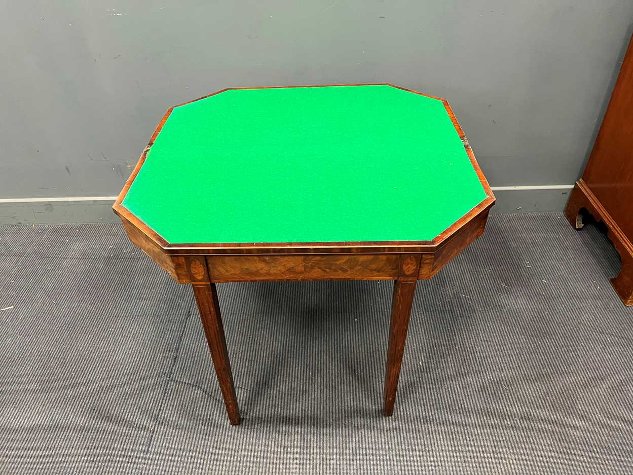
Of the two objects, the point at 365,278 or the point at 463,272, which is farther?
the point at 463,272

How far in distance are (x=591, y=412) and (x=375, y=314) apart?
0.78 meters

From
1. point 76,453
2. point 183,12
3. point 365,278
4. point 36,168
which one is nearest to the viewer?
point 365,278

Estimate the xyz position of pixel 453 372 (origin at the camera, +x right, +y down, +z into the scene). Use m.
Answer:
(0.48, 0.47, 1.67)

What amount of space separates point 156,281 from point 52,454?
761 millimetres

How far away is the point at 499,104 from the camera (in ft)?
6.60

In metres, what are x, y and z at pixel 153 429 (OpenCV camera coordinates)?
(-0.52, 0.62, 1.54)

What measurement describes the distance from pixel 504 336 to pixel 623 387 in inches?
15.7

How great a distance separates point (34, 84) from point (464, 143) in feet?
5.65

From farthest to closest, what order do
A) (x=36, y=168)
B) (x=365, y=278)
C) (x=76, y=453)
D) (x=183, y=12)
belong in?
(x=36, y=168), (x=183, y=12), (x=76, y=453), (x=365, y=278)

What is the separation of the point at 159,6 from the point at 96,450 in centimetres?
153

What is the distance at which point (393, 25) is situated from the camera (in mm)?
1785

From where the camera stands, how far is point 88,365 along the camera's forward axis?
1.72 meters

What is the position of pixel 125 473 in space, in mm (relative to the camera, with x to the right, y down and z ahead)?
(-569, 706, 1429)

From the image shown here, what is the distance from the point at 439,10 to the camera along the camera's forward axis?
1.75 metres

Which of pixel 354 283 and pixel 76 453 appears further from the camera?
pixel 354 283

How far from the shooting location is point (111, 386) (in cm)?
166

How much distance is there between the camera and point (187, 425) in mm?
1546

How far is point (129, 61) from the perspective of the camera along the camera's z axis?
1.88m

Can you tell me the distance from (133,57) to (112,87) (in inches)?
6.8

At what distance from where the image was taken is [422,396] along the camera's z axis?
161 cm

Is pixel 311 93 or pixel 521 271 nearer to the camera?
pixel 311 93

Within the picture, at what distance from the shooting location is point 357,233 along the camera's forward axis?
106cm
